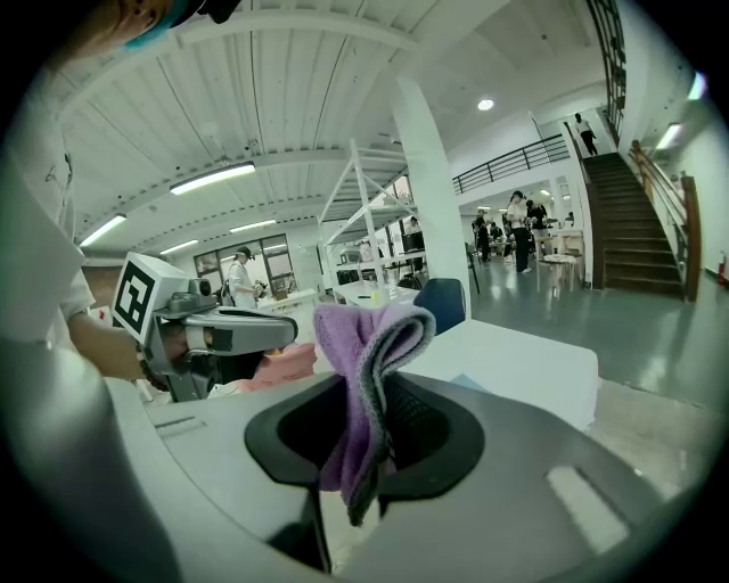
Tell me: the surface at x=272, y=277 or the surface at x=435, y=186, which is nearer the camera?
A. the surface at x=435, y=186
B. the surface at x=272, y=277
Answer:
A
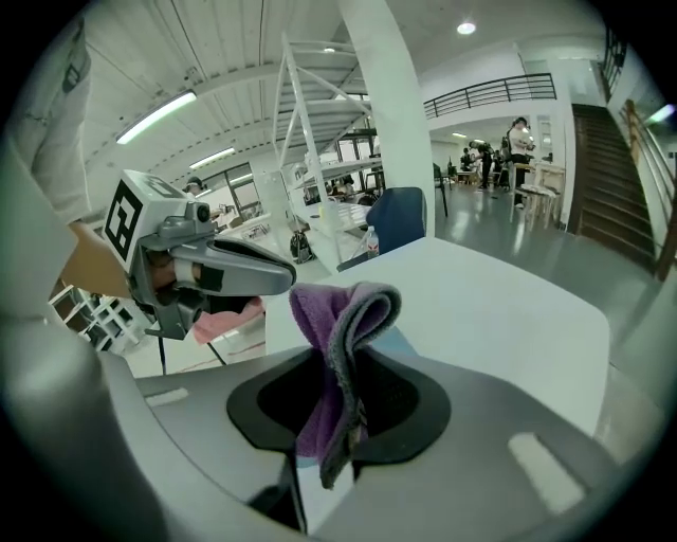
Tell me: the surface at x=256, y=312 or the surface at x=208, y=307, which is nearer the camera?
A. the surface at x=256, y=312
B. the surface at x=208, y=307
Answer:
B
